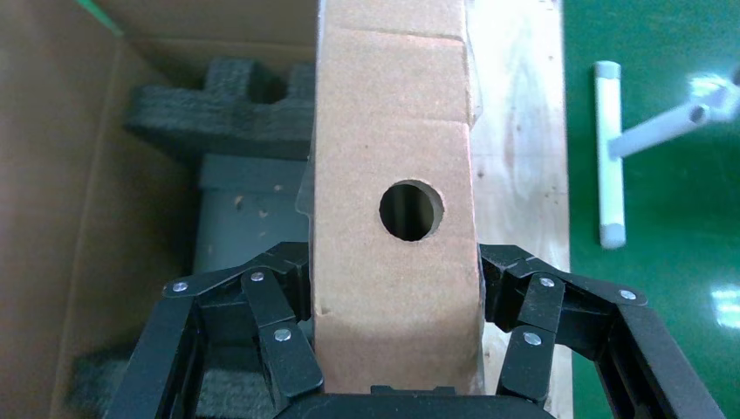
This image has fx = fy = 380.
Query: Point to a cardboard box, then give the depth in mm.
Result: 393,288, 113 millimeters
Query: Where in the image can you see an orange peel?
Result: I can't answer that: there isn't an orange peel in the photo.
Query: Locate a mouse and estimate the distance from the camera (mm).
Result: No mouse in view, so I can't say.
